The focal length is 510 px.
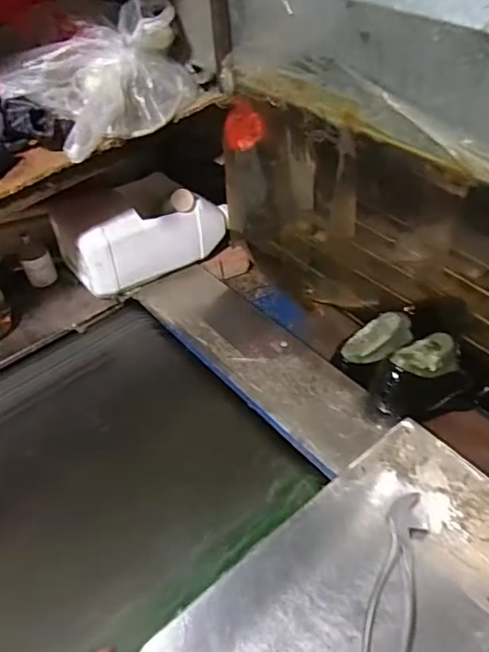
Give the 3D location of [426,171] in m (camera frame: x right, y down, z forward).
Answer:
(0.211, -0.179, 0.591)

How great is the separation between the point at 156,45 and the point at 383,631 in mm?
801

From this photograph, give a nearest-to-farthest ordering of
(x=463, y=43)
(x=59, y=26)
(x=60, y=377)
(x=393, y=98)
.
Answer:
1. (x=463, y=43)
2. (x=393, y=98)
3. (x=59, y=26)
4. (x=60, y=377)

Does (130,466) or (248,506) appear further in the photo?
(130,466)

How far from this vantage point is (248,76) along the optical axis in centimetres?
71.8

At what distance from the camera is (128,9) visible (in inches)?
28.15

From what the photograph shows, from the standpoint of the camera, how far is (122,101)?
2.156 ft

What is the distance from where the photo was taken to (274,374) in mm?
735

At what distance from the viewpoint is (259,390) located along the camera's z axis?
2.346 ft

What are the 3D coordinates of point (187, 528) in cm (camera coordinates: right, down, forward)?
(-7.0, 24.9, 61.7)

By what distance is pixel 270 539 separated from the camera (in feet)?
1.837

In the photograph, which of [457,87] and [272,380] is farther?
[272,380]

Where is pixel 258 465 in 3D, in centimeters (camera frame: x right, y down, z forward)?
(1.8, 18.2, 65.7)

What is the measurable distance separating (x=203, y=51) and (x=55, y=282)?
46.6 centimetres

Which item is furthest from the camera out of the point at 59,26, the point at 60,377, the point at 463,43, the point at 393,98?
the point at 60,377

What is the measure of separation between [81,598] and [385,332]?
1.758 feet

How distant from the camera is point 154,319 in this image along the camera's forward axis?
862mm

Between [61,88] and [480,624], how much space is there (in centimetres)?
78.1

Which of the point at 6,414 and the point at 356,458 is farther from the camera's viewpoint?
the point at 6,414

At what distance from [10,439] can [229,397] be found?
12.22 inches

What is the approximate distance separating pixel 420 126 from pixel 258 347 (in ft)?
1.241

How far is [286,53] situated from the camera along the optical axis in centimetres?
65.5

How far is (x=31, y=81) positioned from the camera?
2.168ft
